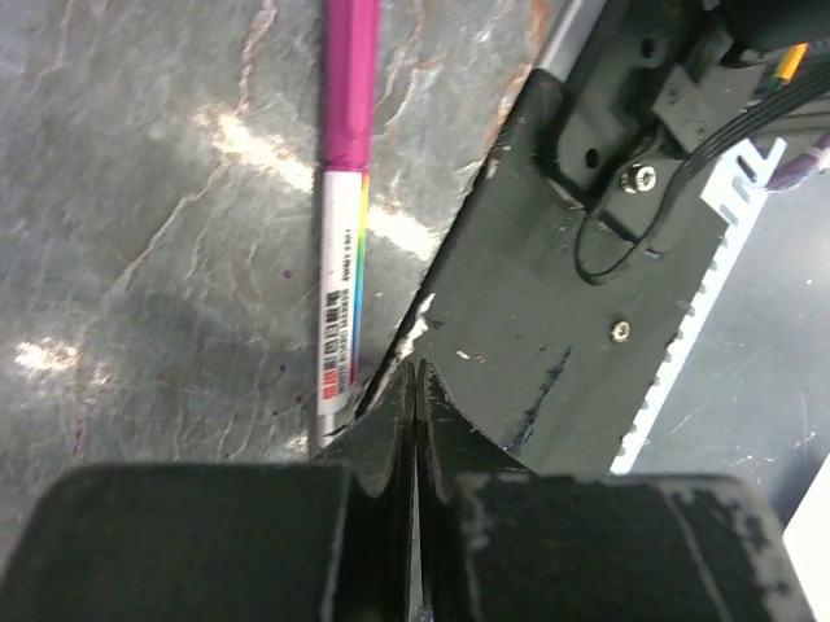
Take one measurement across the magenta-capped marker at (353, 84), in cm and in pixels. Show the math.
Physical span ~ 1.1 cm
Edge pixels: (327, 83), (372, 85)
Apparent span = sqrt((372 - 327)**2 + (85 - 83)**2) = 45 px
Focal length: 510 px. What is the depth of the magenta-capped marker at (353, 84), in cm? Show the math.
Depth = focal length * physical span / apparent span = 510 * 1.1 / 45 = 12.5 cm
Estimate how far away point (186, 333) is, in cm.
12.6
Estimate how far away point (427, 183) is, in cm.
14.8
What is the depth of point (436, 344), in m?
0.160
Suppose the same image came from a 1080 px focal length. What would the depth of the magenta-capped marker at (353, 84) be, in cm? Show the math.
Depth = focal length * physical span / apparent span = 1080 * 1.1 / 45 = 26.4 cm
